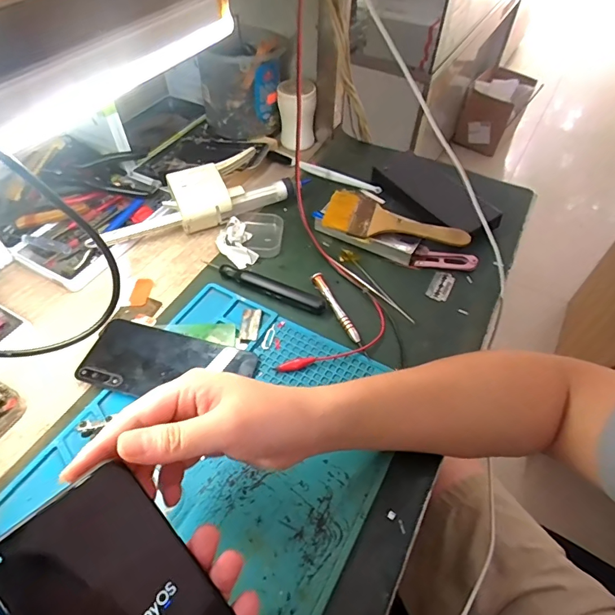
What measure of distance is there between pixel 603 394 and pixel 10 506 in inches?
18.12

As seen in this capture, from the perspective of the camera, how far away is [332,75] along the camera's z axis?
1.930 feet

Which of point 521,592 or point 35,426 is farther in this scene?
point 521,592

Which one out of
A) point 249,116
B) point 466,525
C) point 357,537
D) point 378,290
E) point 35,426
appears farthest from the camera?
point 249,116

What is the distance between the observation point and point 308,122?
0.63 metres

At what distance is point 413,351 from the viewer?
0.43 meters

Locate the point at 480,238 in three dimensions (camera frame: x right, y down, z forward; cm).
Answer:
(19.0, -7.5, 47.2)

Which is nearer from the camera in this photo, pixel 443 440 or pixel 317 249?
pixel 443 440

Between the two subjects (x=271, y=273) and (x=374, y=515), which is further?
(x=271, y=273)

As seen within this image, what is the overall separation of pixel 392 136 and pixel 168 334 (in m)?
1.13

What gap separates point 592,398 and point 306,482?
23.2cm

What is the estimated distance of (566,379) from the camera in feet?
1.12

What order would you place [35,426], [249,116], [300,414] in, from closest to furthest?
[300,414], [35,426], [249,116]

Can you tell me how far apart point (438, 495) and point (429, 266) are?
0.31m

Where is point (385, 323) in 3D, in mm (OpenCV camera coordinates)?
(79, 16, 442)

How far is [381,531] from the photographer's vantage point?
1.061 ft

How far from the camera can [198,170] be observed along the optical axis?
0.51 metres

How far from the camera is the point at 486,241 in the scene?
46.6cm

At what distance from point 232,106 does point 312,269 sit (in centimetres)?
28.5

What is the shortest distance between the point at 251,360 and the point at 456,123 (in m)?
2.14

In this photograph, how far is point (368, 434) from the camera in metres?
0.31

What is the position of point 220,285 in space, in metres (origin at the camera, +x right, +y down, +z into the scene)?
(-0.095, -0.024, 0.469)

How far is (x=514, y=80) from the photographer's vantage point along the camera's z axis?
2247mm
